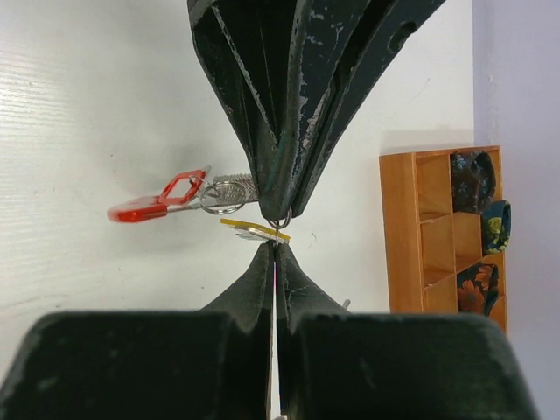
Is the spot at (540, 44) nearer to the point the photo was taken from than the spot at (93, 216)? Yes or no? No.
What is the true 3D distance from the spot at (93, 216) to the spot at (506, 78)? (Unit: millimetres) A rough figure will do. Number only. 647
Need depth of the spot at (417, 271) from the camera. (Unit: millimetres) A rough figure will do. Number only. 415
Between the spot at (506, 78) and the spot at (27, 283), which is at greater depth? spot at (506, 78)
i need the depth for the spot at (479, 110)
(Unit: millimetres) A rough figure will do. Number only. 594
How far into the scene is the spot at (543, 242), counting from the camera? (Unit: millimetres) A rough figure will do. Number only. 544
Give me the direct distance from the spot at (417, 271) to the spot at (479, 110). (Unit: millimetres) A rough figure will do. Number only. 358
